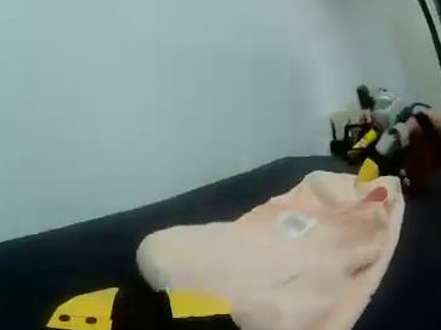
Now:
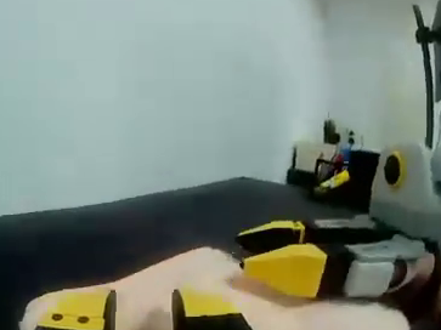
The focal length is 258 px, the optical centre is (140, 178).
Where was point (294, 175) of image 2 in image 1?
[334, 145]
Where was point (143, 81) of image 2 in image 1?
[177, 91]
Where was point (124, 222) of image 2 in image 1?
[183, 209]
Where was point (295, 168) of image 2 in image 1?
[336, 138]
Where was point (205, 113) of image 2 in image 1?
[237, 106]
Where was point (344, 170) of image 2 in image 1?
[371, 129]
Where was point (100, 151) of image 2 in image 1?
[153, 156]
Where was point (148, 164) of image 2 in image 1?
[196, 160]
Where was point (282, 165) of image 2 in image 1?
[322, 139]
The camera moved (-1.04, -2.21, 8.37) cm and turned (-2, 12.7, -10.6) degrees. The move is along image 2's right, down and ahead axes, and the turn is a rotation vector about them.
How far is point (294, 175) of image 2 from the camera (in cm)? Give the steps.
Match in image 1: (334, 145)
Lens distortion: too large to triangulate
Depth by eye ≈ 108.7 cm
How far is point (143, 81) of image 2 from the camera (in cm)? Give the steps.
Match in image 1: (177, 91)
Lens distortion: too large to triangulate
Depth by eye ≈ 50.0 cm
